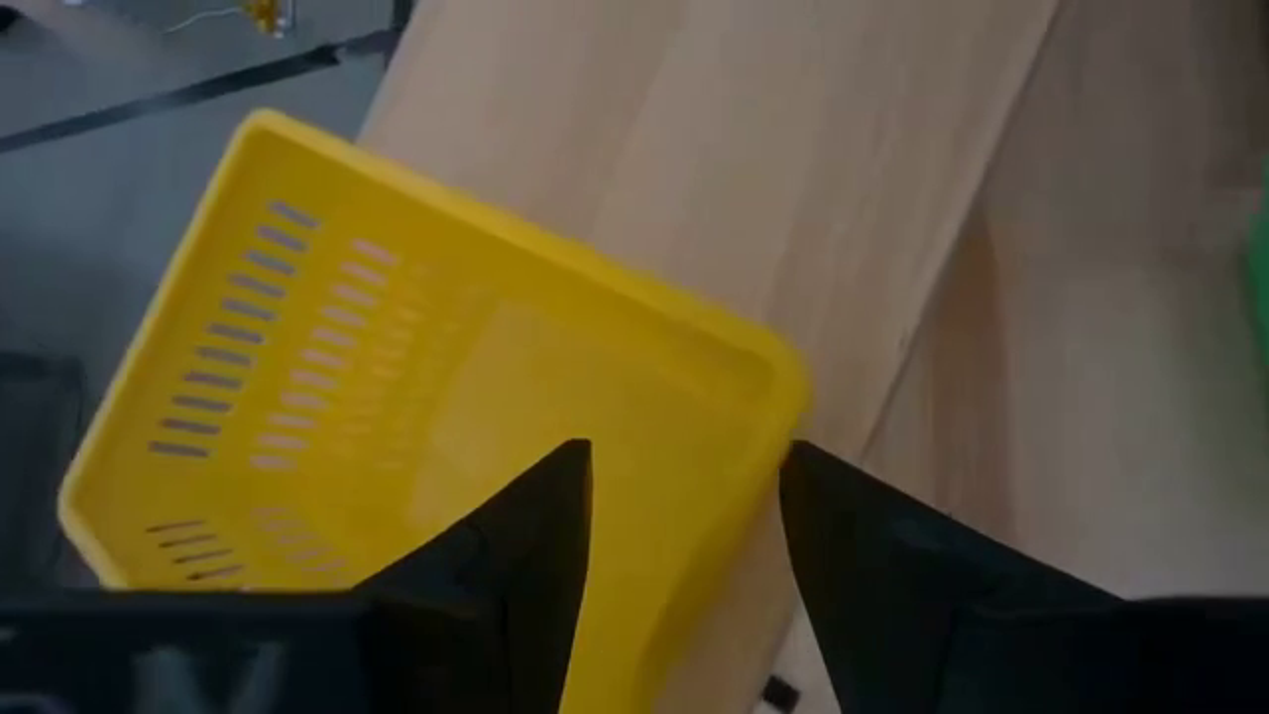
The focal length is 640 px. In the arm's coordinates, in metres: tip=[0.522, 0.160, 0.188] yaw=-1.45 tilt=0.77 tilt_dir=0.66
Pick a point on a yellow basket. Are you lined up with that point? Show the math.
Yellow basket: pixel (385, 340)
Where the gripper would land if lowered vertically: (756, 492)
Offset right in the image ≈ -0.102 m
Offset up in the image ≈ 0.046 m
Image right, in the arm's axes = (cos(yaw), sin(yaw)) = (cos(-1.45), sin(-1.45)) = (0.121, -0.993)
Image up, in the arm's axes = (-sin(yaw), cos(yaw)) = (0.993, 0.121)
Move = offset right * image right + offset up * image up = -0.102 * (0.121, -0.993) + 0.046 * (0.993, 0.121) = (0.033, 0.107) m
Goal = tip + move = (0.522, 0.160) + (0.033, 0.107) = (0.555, 0.267) m
Length of the move = sqrt(0.033^2 + 0.107^2) = 0.112 m
Lined up (within 0.02 m)? 0.112 >= 0.02, so no
